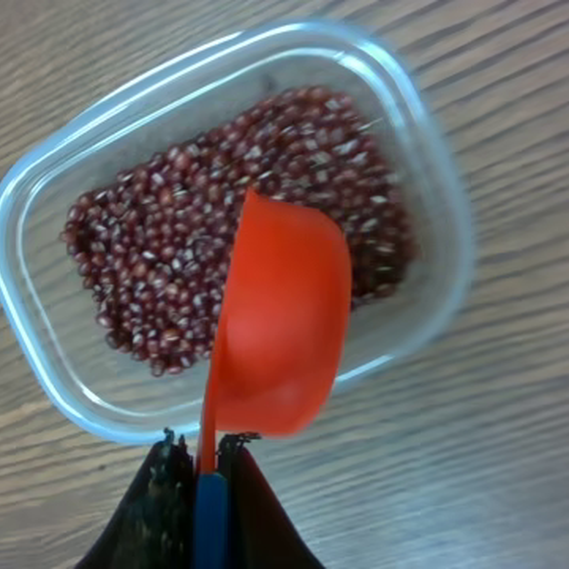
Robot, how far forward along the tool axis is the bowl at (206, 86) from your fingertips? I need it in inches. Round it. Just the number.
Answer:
4
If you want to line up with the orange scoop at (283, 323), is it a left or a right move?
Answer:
right
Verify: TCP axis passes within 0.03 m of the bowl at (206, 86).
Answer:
no
